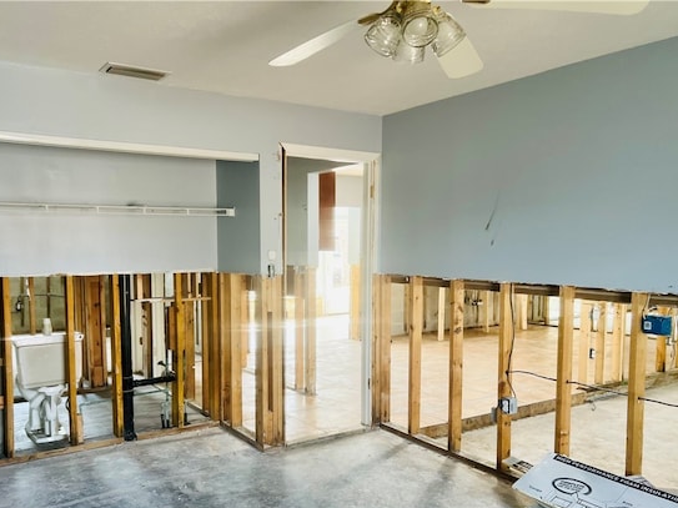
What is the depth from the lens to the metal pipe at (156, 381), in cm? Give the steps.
Edge pixels: (132, 383), (176, 377)
Physical span across the line of sight ≈ 37.1 cm
Apparent span = √((176 - 132)² + (383 - 377)²) = 44 px
Focal length ≈ 560 px
Distance from the camera = focal length × physical span / apparent span = 560 × 37.1 / 44 = 472.2 cm
